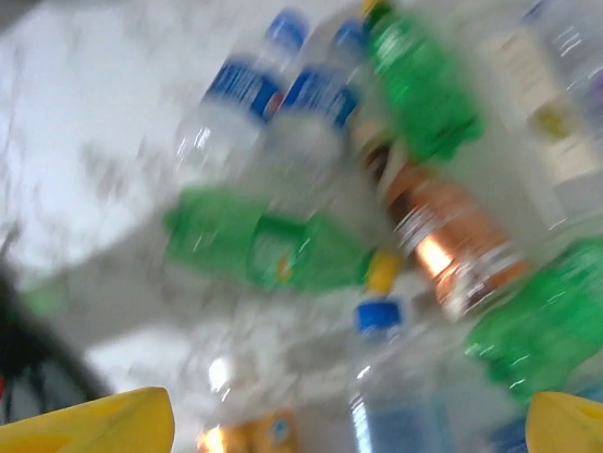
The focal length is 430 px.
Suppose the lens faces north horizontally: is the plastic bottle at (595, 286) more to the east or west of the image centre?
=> East.
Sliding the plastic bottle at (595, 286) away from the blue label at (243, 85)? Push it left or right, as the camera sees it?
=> Right.
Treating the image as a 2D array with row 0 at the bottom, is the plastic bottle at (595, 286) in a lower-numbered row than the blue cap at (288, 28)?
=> Yes.
